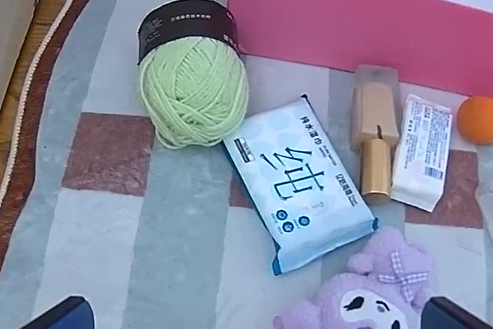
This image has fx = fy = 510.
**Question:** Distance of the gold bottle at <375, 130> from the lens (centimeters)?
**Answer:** ~37.1 cm

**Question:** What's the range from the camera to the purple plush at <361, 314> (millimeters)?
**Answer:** ~311 mm

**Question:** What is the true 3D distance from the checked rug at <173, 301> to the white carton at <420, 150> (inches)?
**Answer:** ~8.5 in

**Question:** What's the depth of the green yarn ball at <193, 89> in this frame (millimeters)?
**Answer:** ~335 mm

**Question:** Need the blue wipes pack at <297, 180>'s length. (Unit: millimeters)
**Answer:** ~117 mm

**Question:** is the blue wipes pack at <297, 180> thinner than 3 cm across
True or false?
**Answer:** False

